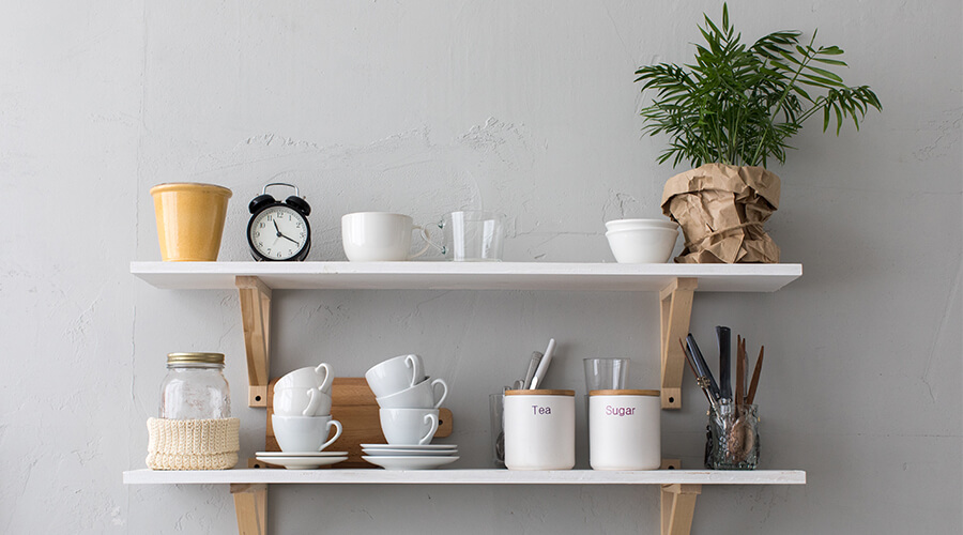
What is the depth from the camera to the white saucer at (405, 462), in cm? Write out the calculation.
Edges: (362, 458), (458, 458)
Actual size across the line of sight ≈ 13.7 cm
Size in pixels = 458 - 362 = 96 px
Focal length ≈ 840 px
Distance = focal length × actual size / size in pixels = 840 × 13.7 / 96 = 119.9 cm
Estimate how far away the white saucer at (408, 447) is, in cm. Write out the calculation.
Edges: (360, 447), (457, 447)
Actual size across the line of sight ≈ 13.7 cm
Size in pixels = 457 - 360 = 97 px
Distance = focal length × actual size / size in pixels = 840 × 13.7 / 97 = 118.6 cm
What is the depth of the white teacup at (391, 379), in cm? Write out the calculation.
Edges: (367, 384), (423, 363)
Actual size across the line of sight ≈ 8.7 cm
Size in pixels = √((423 - 367)² + (384 - 363)²) = 60 px
Distance = focal length × actual size / size in pixels = 840 × 8.7 / 60 = 121.8 cm
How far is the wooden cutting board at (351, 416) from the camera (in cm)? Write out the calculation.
Edges: (265, 422), (453, 422)
Actual size across the line of sight ≈ 30.1 cm
Size in pixels = 453 - 265 = 188 px
Distance = focal length × actual size / size in pixels = 840 × 30.1 / 188 = 134.5 cm
